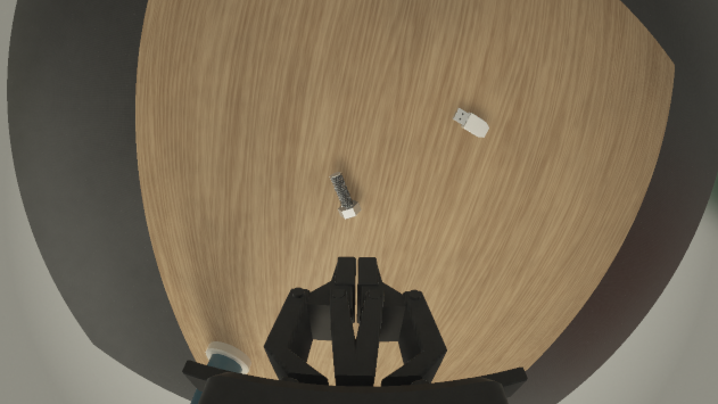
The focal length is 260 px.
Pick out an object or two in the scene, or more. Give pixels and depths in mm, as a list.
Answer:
- bolt (345, 198): 239 mm
- plug (471, 123): 211 mm

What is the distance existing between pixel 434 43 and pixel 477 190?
0.15 metres

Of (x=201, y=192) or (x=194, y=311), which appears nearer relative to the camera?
(x=201, y=192)

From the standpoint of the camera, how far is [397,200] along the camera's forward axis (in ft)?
0.83

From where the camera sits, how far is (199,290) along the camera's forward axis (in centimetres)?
32.3

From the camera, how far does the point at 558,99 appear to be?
0.661 feet

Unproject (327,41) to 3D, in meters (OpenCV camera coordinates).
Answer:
(-0.028, -0.139, 0.195)

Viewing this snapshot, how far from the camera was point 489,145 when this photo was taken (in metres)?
0.23

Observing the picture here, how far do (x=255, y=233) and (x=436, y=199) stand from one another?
0.20 meters

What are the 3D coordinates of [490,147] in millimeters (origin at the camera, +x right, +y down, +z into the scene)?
(129, -53, 228)

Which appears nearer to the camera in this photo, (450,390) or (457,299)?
(450,390)

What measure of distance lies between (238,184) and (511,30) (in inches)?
12.39

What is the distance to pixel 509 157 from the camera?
23.1 cm

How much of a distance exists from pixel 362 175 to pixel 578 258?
0.34 metres

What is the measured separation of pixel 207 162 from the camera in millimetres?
242

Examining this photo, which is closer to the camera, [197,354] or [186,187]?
[186,187]

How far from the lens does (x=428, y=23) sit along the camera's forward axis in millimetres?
184

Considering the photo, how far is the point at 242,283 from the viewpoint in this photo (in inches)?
12.18
